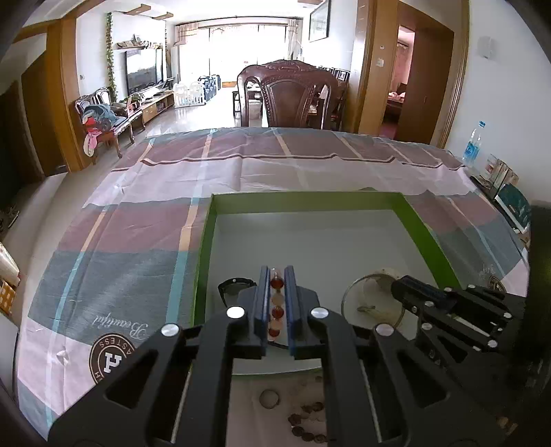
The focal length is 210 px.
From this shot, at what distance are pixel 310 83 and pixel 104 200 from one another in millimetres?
887

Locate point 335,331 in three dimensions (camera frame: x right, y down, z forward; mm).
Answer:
(21, 41, 66)

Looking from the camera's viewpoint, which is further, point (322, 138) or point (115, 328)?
point (322, 138)

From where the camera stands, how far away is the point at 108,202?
344 mm

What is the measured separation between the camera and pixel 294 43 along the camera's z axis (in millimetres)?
4003

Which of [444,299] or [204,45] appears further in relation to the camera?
[204,45]

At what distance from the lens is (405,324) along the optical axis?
19.4 centimetres

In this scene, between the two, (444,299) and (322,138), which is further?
(322,138)

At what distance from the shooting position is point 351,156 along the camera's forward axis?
0.53 metres

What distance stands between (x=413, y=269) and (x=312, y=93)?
0.86 meters

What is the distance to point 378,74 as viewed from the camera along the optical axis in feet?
5.20

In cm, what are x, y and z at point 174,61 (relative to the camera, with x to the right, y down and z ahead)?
(-255.1, -395.3, 377.9)

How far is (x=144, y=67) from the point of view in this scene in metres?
2.88

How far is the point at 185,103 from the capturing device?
3.83m

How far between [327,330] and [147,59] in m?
5.17

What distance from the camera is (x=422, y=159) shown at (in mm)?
588

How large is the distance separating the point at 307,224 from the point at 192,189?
0.750ft
